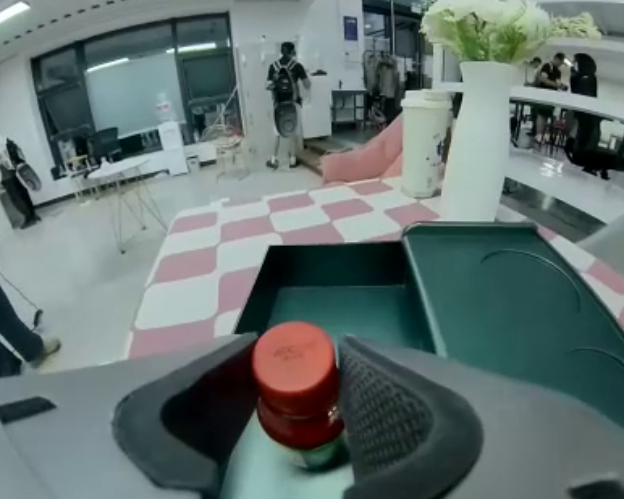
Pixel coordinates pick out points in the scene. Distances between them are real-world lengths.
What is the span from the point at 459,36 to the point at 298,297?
1.219 feet

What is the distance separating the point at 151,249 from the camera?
5.862 feet

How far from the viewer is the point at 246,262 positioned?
1.017 feet

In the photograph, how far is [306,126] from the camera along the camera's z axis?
3.664 m

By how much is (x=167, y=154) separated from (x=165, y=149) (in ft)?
0.268

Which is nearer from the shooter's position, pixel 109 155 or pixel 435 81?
pixel 435 81

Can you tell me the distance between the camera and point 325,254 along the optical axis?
0.240m

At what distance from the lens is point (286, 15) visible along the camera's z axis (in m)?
2.948

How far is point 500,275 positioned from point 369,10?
5.888 m

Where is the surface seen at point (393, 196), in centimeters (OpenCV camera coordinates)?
(15.9, -10.1, 45.4)

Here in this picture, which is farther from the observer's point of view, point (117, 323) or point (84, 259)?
point (84, 259)

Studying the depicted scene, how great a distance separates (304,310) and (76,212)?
4.064 m

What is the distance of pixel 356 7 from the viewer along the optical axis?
10.405 feet

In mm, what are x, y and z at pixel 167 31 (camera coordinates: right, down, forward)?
(-2335, -3471, 2628)

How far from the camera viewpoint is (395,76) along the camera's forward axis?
3923mm

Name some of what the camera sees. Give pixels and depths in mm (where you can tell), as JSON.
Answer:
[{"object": "open green box", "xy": [335, 310], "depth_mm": 236}, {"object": "small bottle", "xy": [298, 385]}]

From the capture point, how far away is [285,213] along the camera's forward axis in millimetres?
416
